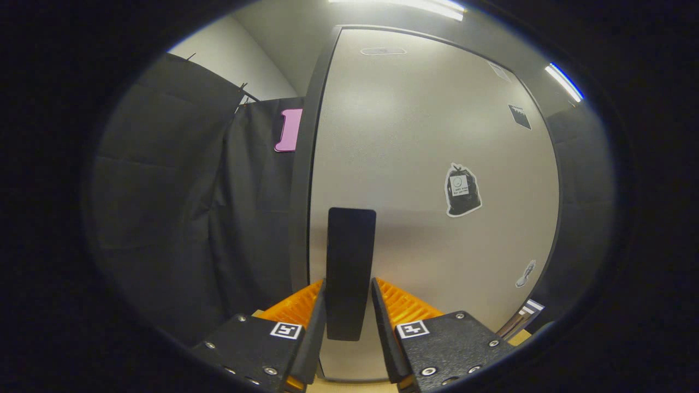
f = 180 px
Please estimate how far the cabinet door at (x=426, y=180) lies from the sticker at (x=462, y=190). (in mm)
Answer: Straight line: 38mm.
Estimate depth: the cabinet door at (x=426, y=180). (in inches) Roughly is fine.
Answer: 6in from the camera.
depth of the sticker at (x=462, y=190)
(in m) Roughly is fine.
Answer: The depth is 0.14m.
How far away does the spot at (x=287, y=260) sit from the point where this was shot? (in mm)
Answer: 750mm or so.
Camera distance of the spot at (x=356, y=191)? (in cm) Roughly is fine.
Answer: Roughly 14cm from the viewpoint.
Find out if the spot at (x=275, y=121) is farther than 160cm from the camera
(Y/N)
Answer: N.
